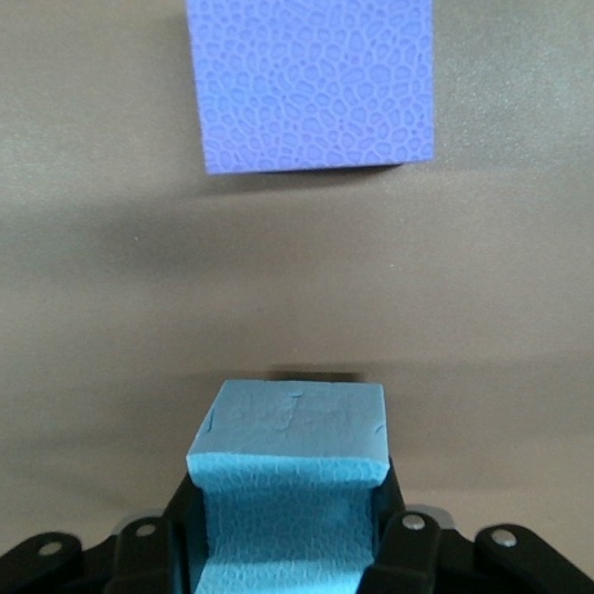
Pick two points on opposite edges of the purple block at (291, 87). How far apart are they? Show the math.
Actual size ≈ 5.7 cm
Edge pixels: (195, 87), (433, 87)
Size in pixels = 433 - 195 = 238 px
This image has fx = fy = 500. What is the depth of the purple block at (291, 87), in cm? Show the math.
Depth = focal length × actual size / size in pixels = 500 × 5.7 / 238 = 12.0 cm
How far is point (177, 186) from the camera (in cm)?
18.1
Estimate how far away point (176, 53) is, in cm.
16.9
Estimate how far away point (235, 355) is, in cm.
19.8
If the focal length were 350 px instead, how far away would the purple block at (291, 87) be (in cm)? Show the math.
Depth = focal length × actual size / size in pixels = 350 × 5.7 / 238 = 8.4 cm
